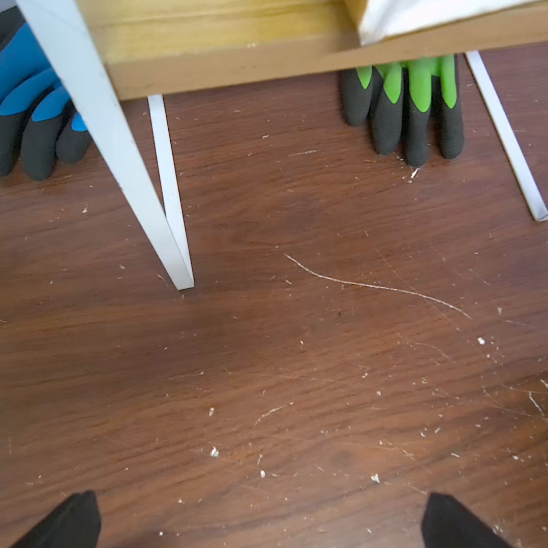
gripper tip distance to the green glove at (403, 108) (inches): 11.6
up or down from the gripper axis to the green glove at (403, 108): up
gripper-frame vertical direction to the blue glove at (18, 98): up
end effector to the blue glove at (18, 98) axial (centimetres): 22.2
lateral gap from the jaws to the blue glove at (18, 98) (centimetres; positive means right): -17.0
